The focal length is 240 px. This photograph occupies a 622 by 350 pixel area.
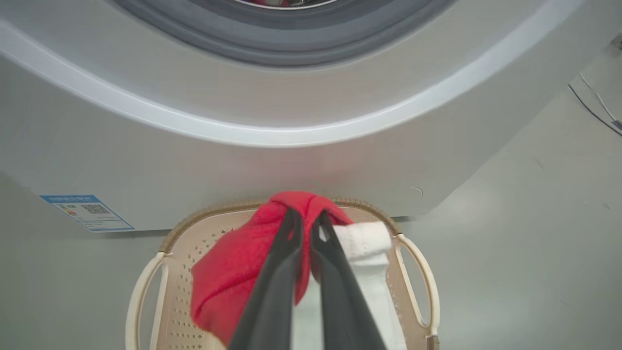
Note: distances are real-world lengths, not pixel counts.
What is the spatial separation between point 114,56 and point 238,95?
3.45 inches

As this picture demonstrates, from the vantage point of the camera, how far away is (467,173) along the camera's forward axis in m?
0.329

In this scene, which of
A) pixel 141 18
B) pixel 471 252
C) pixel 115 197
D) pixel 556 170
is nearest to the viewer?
pixel 141 18

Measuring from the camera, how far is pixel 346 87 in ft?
0.679

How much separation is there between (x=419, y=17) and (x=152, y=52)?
0.613 feet

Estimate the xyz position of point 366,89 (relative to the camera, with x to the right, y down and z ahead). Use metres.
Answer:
(0.048, -0.071, 0.210)

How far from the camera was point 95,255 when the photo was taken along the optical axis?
339 millimetres

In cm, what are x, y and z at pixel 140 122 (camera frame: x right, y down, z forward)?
(-13.8, -3.8, 18.5)

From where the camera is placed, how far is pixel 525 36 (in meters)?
0.174

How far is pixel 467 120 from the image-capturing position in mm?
234

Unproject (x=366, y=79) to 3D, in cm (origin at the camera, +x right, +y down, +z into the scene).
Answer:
(4.6, -7.7, 20.3)

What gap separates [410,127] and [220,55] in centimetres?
18.0

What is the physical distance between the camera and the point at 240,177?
266mm

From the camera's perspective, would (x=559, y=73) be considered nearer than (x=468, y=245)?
Yes

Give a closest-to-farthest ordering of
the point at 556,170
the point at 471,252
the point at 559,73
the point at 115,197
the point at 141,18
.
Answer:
the point at 141,18 < the point at 559,73 < the point at 115,197 < the point at 471,252 < the point at 556,170

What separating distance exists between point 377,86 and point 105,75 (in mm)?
214

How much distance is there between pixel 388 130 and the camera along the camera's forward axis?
0.758 feet

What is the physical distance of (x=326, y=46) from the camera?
173 millimetres

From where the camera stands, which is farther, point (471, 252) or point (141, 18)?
point (471, 252)

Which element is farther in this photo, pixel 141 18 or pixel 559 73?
pixel 559 73

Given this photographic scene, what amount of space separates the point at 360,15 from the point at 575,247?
0.678 m

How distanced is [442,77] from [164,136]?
0.246 m

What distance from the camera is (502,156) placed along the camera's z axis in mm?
610
